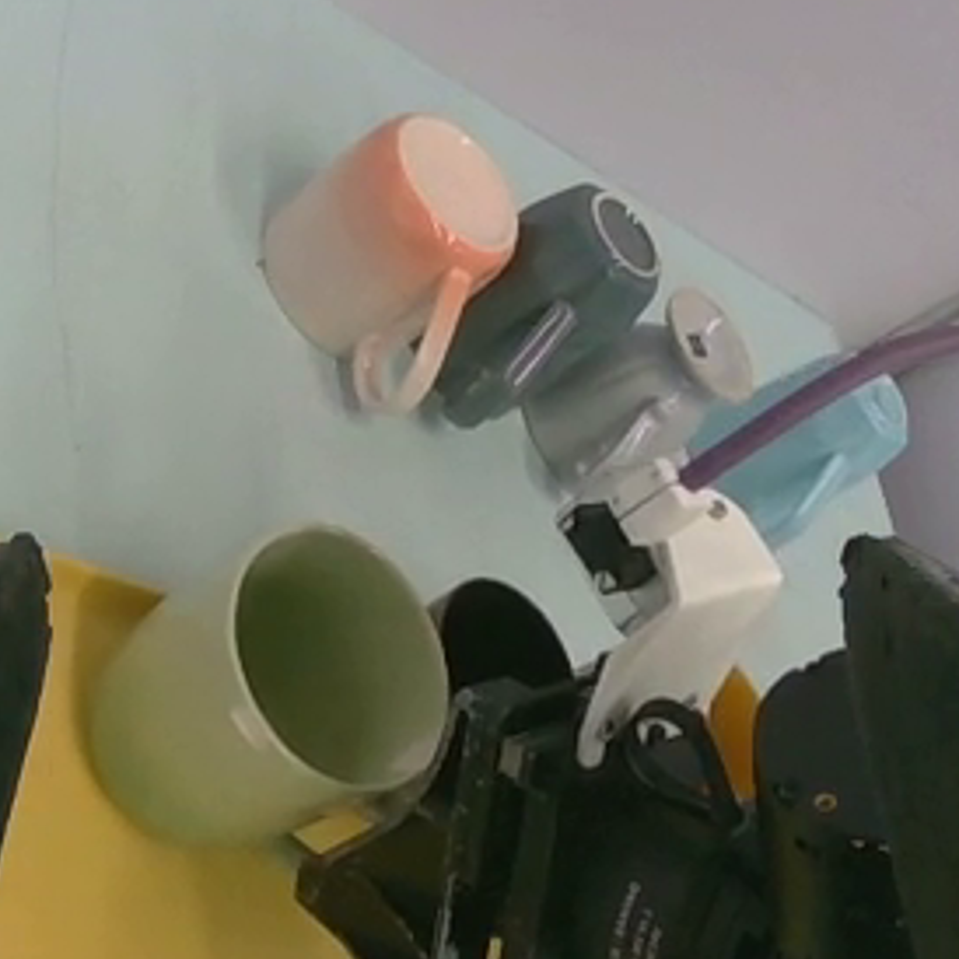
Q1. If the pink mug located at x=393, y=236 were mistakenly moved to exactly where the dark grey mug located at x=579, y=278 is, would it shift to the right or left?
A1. right

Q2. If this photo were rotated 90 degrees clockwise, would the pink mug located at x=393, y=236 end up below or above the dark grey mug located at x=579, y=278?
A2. above

